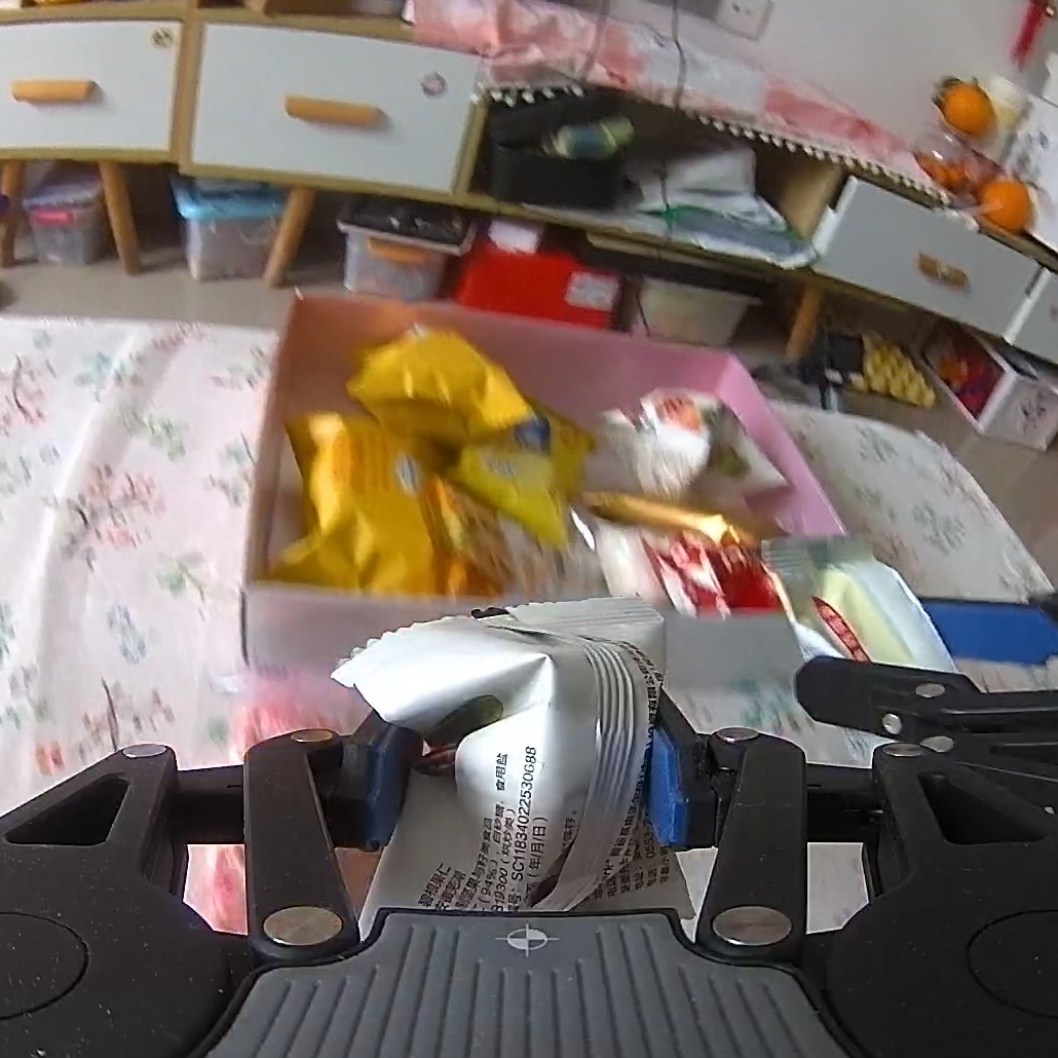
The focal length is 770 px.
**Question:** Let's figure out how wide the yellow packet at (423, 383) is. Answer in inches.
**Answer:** Approx. 2.4 inches.

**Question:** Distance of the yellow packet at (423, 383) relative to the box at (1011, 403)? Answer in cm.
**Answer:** Approx. 146.8 centimeters.

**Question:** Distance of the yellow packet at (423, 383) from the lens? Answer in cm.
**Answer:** Approx. 30.1 centimeters.

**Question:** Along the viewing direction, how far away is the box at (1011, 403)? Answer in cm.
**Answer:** Approx. 133.8 centimeters.

